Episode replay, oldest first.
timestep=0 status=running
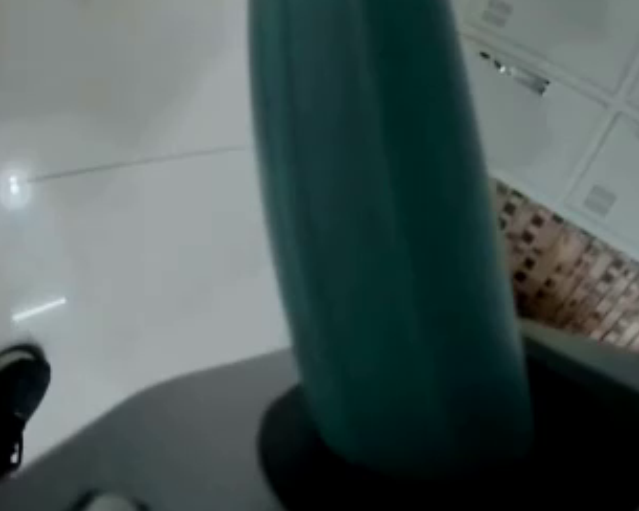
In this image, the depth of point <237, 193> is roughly 21.0 inches.
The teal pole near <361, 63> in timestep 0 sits 2.2 inches from the camera.
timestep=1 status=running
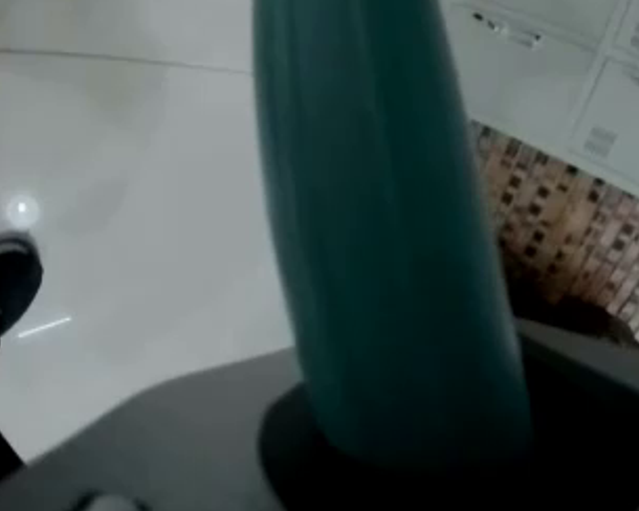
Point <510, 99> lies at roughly 22.0 inches from the camera.
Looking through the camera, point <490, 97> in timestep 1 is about 23.1 inches away.
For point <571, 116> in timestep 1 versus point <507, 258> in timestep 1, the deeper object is point <507, 258> in timestep 1.
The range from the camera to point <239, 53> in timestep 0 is 14.6 inches.
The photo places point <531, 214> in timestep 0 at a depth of 36.3 inches.
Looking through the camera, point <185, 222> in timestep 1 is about 21.8 inches away.
